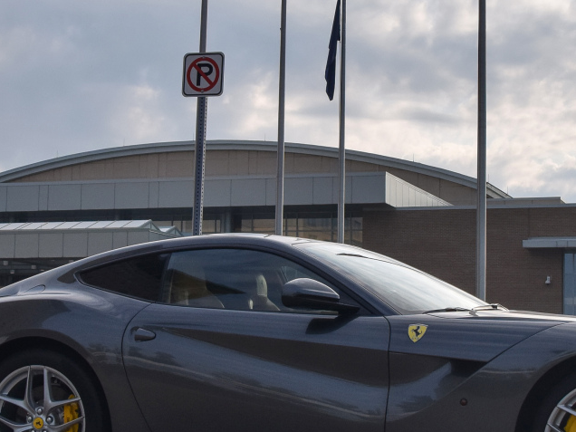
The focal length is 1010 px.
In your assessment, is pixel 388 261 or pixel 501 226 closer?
pixel 388 261

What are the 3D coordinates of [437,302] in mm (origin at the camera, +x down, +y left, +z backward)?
(452, -775, -5197)

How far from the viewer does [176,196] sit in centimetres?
3956

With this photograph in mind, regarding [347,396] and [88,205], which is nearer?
[347,396]

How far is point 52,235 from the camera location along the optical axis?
3390 cm

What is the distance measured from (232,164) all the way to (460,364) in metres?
42.7

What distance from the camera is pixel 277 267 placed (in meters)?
5.26

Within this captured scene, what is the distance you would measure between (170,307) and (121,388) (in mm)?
467

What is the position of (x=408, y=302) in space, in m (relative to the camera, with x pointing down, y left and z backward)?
(0.43, -0.60, -5.02)

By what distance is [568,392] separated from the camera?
14.1ft

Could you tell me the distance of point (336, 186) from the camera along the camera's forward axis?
3670 cm

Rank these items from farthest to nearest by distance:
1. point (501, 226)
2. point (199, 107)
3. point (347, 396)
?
point (501, 226), point (199, 107), point (347, 396)

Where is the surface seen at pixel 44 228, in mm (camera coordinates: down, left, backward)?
(400, 7903, -34211)

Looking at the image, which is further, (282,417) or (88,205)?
(88,205)

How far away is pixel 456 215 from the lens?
37.6m

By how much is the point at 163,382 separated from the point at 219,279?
60cm

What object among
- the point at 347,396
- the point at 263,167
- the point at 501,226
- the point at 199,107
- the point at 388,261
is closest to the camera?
the point at 347,396

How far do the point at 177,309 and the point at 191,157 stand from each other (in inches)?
1671

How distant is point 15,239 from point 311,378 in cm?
3096

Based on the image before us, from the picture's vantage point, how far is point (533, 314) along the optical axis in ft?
16.0

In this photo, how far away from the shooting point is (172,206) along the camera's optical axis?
3958cm

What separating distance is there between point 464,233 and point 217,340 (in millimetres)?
33003

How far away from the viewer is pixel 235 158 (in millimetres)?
47091
